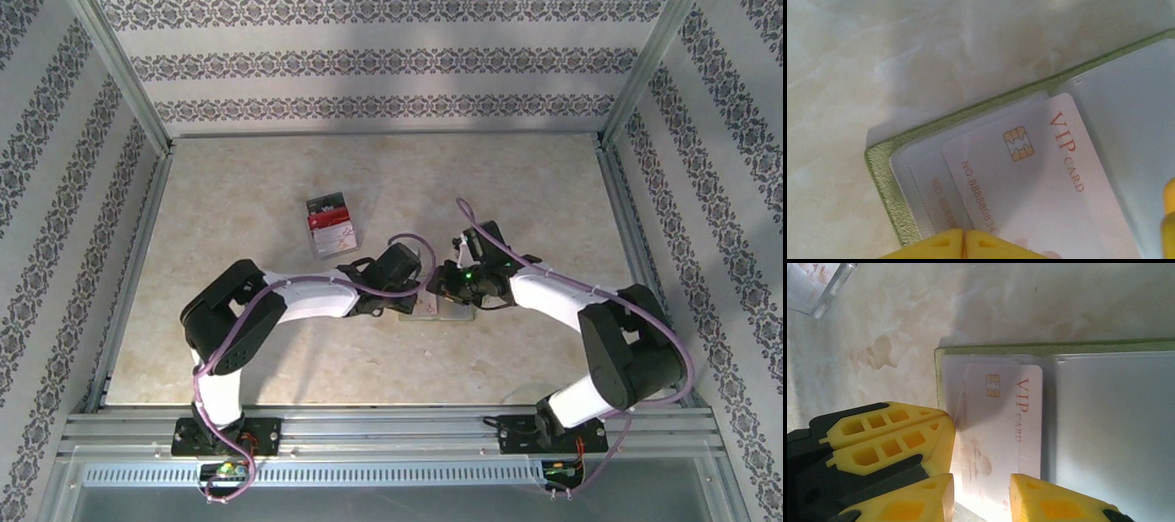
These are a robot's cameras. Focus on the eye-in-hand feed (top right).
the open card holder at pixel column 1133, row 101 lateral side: right
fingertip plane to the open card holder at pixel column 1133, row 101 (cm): 5
